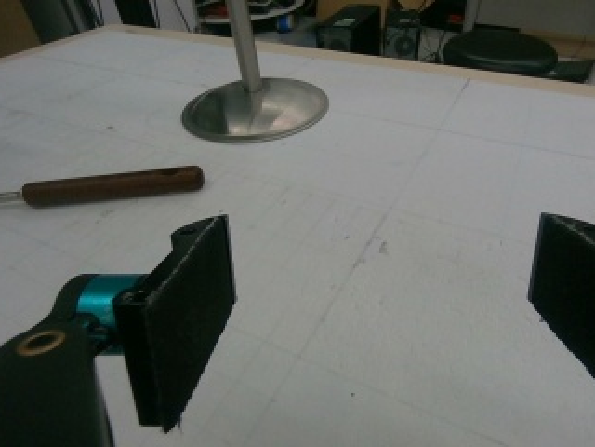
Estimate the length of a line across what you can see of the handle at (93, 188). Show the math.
Actual size ≈ 12.7 cm
Opposite edges: (23, 196), (202, 177)
Size in pixels = sqrt((202 - 23)^2 + (196 - 177)^2) = 180 px
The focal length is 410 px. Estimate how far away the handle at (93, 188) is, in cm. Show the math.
Distance = focal length * actual size / size in pixels = 410 * 12.7 / 180 = 28.9 cm
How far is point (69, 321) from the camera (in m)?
0.07
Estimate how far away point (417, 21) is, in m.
1.75
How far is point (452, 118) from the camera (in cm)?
38.3
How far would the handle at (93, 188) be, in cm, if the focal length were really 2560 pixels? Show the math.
Distance = focal length * actual size / size in pixels = 2560 * 12.7 / 180 = 180.6 cm
